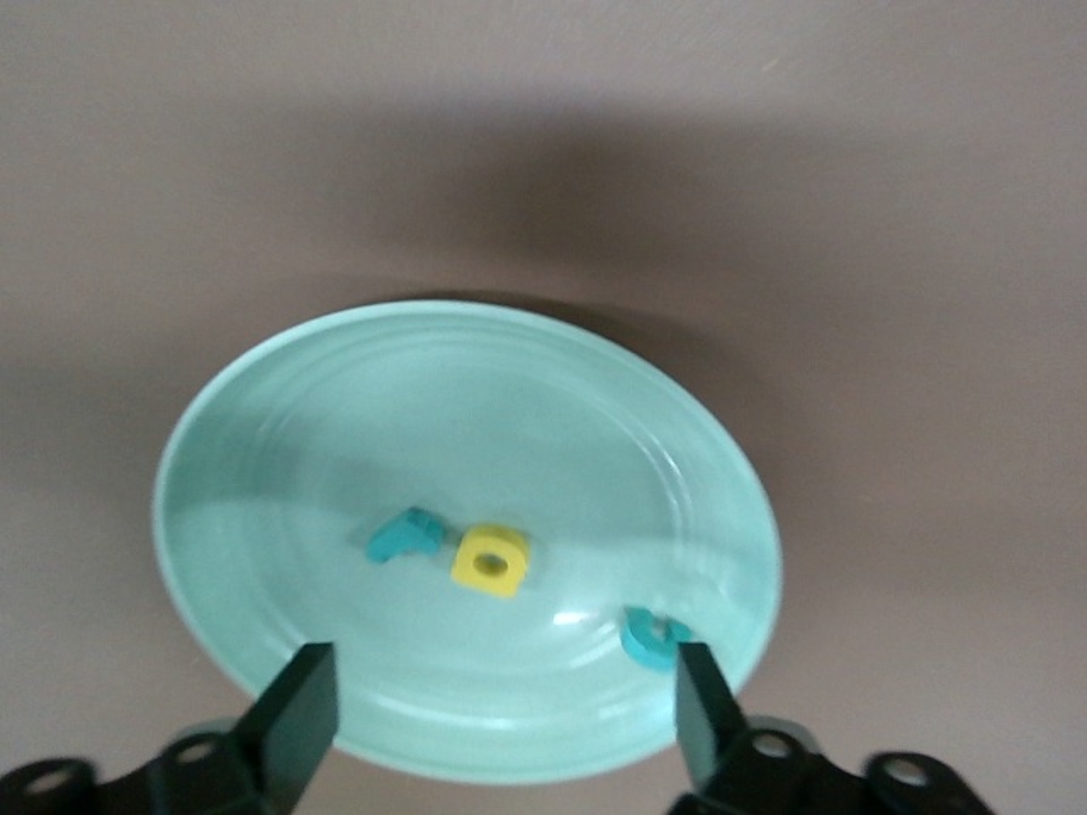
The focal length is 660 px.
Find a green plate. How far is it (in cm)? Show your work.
Pixel: (466, 411)
Edge pixels: (162, 465), (773, 618)
Apparent size = √((773 - 162)² + (618 - 465)²) = 630 px
Actual size ≈ 19.2 cm
Depth = focal length × actual size / apparent size = 660 × 19.2 / 630 = 20.1 cm
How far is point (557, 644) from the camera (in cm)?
24.6
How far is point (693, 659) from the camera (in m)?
0.141
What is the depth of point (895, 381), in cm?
19.5
